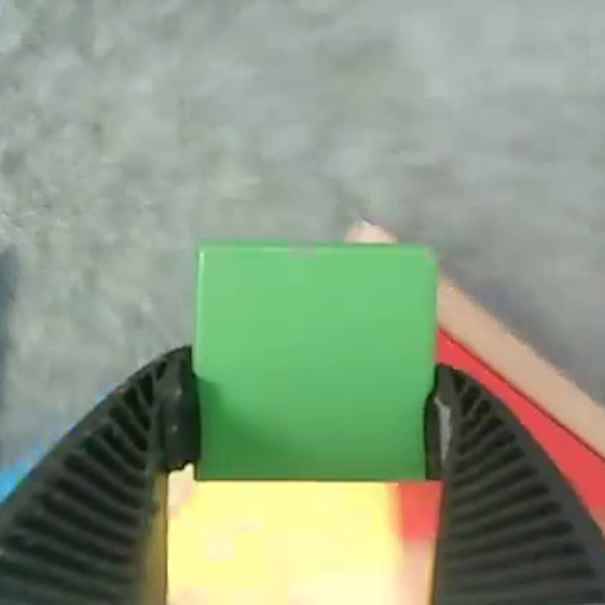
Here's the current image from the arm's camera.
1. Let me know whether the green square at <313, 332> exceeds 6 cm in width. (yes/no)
no
